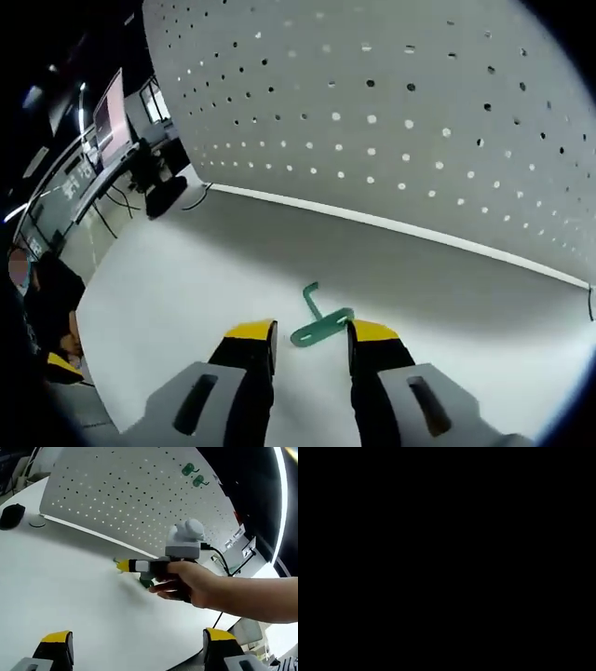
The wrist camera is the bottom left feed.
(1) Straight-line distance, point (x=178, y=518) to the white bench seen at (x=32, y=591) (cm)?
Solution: Straight line: 42.5 cm.
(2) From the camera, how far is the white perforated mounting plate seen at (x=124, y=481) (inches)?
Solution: The white perforated mounting plate seen at (x=124, y=481) sits about 10.9 in away.
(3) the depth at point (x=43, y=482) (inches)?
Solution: Somewhere near 14.3 in.
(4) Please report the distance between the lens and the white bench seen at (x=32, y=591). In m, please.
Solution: The depth is 0.138 m.
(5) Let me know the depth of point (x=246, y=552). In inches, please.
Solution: Roughly 70.3 in.
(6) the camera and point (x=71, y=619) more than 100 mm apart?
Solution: yep
